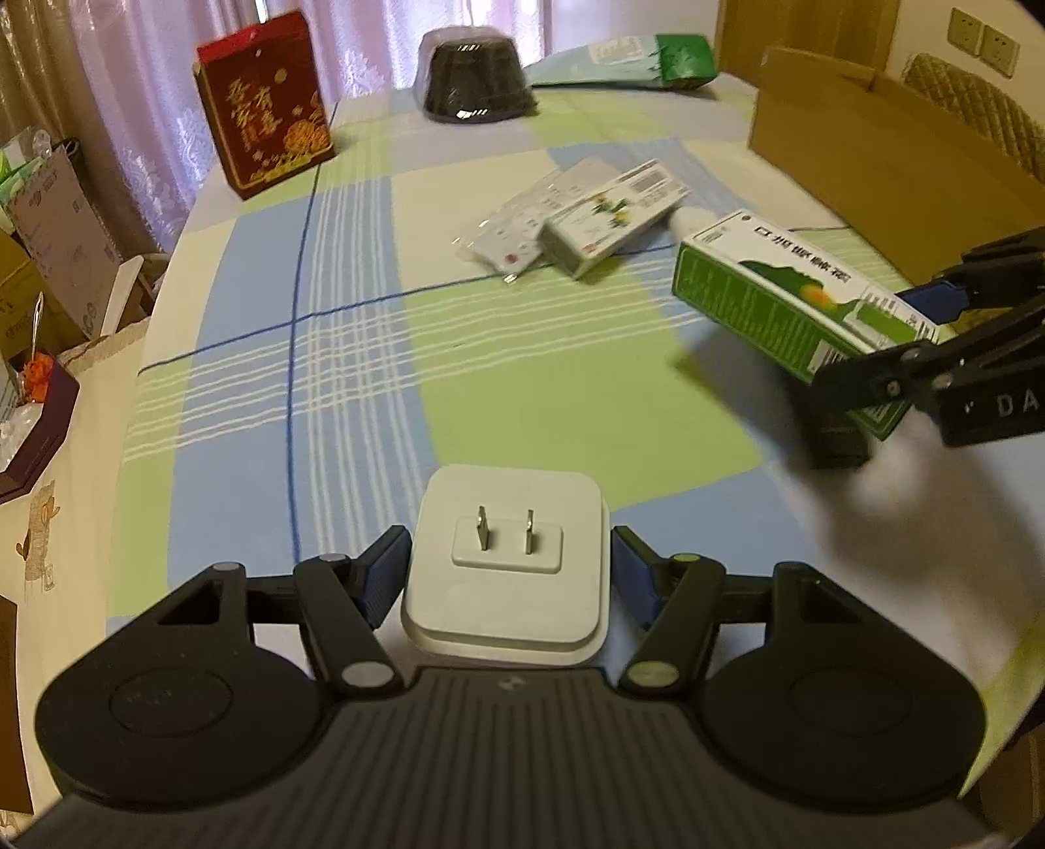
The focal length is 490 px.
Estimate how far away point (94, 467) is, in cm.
51.7
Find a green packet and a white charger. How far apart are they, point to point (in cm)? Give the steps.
Green packet: at (800, 305), depth ≈ 15.5 cm
White charger: at (509, 561), depth ≈ 12.8 cm
Difference in the image plane ≈ 13.5 cm
Depth difference = 15.5 - 12.8 = 2.7 cm
Distance = √(difference in the image plane² + depth difference²) = √(13.5² + 2.7²) = 13.8 cm
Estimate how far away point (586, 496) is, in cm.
14.3
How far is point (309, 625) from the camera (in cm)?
7.1
